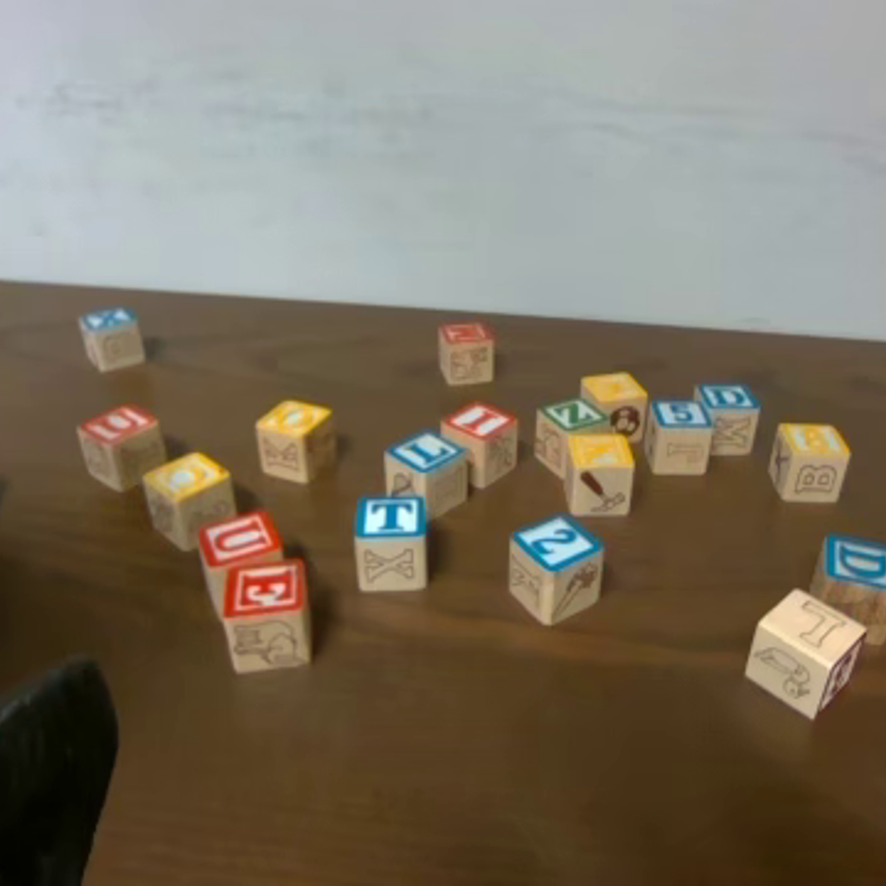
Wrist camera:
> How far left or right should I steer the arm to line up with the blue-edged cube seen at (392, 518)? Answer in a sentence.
The side offset from the fingertips to the blue-edged cube seen at (392, 518) works out to 5.1 cm left.
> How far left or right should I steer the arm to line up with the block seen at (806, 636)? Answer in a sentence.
The side offset from the fingertips to the block seen at (806, 636) works out to 11.1 cm right.
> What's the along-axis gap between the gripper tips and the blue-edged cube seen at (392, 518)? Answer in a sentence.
The approach-axis offset between the TCP and the blue-edged cube seen at (392, 518) is 23.1 cm.
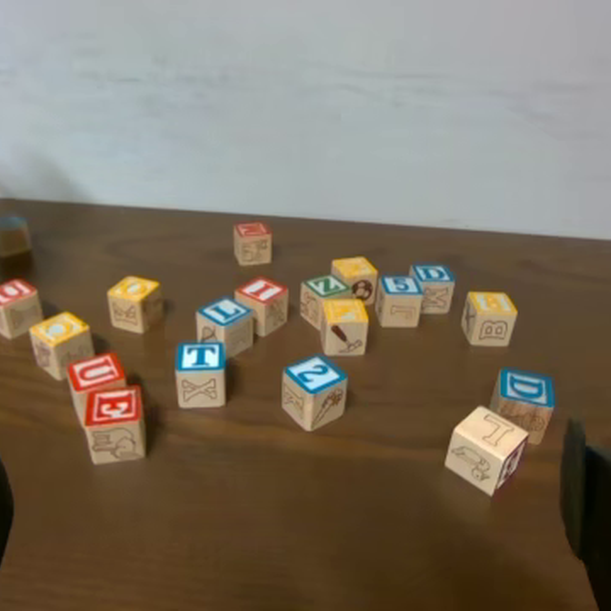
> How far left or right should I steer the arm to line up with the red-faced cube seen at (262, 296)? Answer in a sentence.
The side offset from the fingertips to the red-faced cube seen at (262, 296) works out to 1.7 cm left.
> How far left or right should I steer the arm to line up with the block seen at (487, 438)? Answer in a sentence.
The side offset from the fingertips to the block seen at (487, 438) works out to 11.1 cm right.
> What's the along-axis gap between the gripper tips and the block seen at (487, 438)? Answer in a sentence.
The approach-axis offset between the TCP and the block seen at (487, 438) is 17.0 cm.
